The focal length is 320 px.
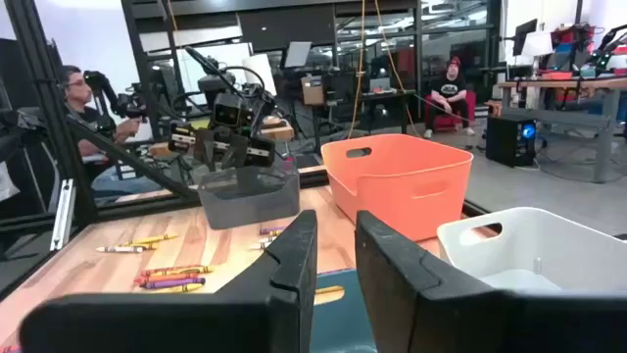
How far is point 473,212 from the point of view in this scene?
21.06 inches

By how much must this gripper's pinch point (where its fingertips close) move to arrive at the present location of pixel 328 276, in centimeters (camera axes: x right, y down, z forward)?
(0.5, 7.2, 18.0)

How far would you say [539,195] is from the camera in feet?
8.466

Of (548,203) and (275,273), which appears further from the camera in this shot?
(548,203)

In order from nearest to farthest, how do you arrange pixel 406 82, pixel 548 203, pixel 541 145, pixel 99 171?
1. pixel 99 171
2. pixel 548 203
3. pixel 541 145
4. pixel 406 82

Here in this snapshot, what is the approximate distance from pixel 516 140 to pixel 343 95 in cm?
206.4

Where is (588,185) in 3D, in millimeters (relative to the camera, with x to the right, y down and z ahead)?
(2351, 83, 2674)

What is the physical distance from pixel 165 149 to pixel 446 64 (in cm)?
433.7

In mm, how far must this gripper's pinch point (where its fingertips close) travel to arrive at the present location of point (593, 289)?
353

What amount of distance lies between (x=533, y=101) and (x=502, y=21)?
1.630m

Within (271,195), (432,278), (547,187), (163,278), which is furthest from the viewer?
(547,187)

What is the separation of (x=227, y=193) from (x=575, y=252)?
0.509 metres

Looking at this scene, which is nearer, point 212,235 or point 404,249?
point 404,249

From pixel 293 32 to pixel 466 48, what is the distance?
8.299 feet

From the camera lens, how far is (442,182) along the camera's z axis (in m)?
0.442

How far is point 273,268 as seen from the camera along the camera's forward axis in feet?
0.219

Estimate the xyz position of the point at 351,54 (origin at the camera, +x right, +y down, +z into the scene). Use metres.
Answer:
(0.570, -1.740, 4.553)

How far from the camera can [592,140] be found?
366.0 centimetres

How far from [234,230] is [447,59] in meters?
4.942

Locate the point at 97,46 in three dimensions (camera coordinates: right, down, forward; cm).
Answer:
(-166.5, -100.7, 245.4)

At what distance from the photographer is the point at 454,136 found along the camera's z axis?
4442 millimetres

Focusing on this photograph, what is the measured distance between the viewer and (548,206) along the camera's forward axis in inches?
93.35

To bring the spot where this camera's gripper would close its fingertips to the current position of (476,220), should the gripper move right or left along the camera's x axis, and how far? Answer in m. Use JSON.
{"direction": "right", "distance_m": 0.178}

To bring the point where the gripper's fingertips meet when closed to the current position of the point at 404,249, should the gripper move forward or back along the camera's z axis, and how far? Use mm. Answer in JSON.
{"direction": "back", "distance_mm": 32}

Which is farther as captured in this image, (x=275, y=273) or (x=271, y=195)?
(x=271, y=195)

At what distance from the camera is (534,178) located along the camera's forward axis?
116.15 inches

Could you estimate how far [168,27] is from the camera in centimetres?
377.1
